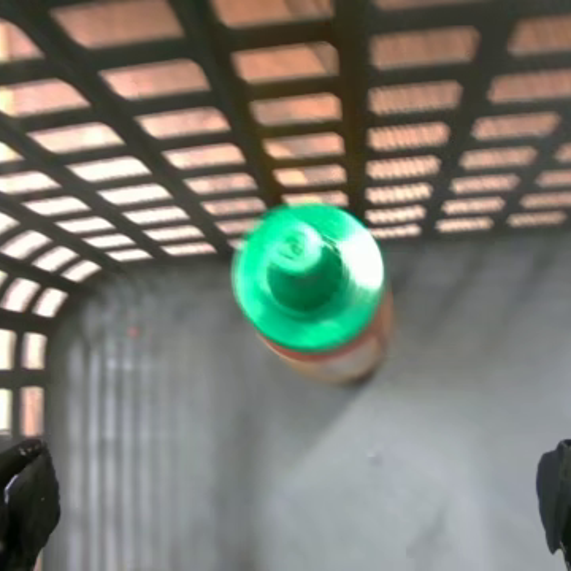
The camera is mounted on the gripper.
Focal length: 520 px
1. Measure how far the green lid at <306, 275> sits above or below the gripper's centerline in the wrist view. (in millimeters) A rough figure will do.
In the tool frame, the green lid at <306, 275>'s up/down displacement from the approach line is 6 mm up.
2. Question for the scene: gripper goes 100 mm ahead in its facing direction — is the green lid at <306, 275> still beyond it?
no
